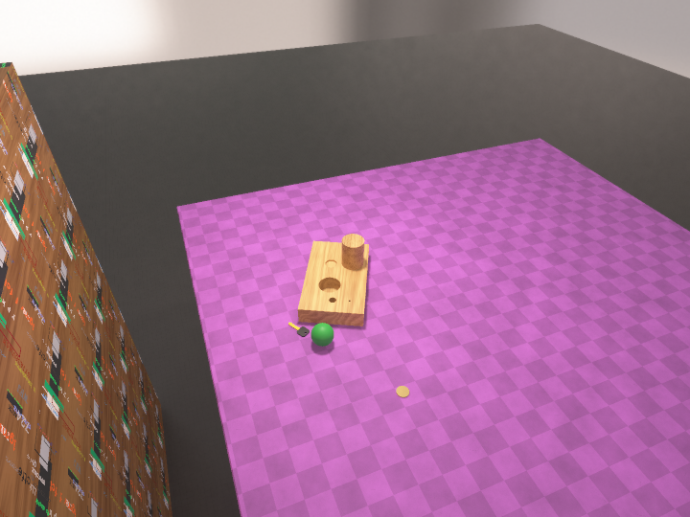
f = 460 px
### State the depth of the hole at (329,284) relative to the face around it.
2.9 centimetres

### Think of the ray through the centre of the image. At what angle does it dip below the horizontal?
40 degrees

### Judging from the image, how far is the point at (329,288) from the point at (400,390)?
27.4 centimetres

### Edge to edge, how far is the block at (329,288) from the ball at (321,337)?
2.5 centimetres

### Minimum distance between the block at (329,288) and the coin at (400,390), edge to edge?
14.8 centimetres

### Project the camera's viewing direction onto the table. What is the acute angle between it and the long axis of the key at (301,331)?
53 degrees

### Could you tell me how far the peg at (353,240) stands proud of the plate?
6.1 centimetres

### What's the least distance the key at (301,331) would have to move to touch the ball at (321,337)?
1.8 centimetres

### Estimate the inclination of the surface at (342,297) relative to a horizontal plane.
0 degrees

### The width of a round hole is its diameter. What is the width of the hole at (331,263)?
2.5 centimetres

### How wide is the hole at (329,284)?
4.5 centimetres

